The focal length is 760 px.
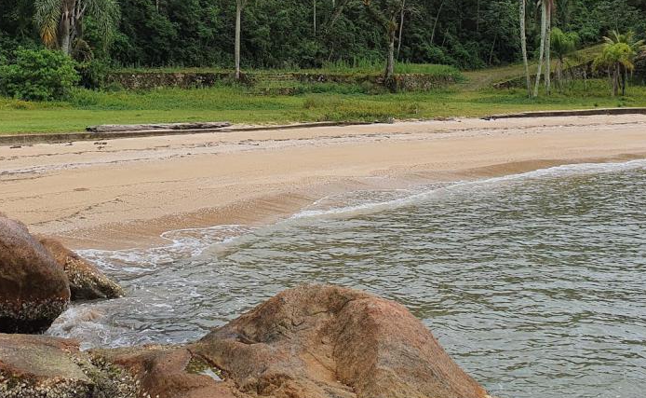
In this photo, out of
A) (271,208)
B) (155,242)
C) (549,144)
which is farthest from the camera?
(549,144)

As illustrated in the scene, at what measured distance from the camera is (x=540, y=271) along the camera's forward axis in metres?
9.71

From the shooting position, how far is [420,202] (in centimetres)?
1455

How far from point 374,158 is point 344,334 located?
45.8 ft

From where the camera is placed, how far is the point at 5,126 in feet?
74.0

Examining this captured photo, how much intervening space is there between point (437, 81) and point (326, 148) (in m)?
31.2

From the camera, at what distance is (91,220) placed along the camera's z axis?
11.9 metres

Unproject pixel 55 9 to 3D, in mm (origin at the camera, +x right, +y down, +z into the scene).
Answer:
(-12810, -9083, 36708)

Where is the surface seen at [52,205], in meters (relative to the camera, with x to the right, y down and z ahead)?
(-4.34, 0.09, 12.52)

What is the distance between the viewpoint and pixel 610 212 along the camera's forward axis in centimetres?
1359

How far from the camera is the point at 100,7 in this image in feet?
127

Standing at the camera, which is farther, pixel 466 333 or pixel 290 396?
pixel 466 333

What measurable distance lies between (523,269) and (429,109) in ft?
80.1

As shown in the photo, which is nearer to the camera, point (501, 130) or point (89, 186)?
point (89, 186)

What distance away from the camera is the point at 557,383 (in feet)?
21.0

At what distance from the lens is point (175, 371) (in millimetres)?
5041

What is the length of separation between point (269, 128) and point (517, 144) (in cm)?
781

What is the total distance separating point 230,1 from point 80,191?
3483 cm

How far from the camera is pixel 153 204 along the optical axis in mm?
13131

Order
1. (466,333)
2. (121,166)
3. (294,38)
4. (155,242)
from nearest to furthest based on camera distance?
(466,333), (155,242), (121,166), (294,38)

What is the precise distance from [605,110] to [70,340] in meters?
31.8

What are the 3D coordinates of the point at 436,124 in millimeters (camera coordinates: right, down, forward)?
(4095, -2700, 27355)
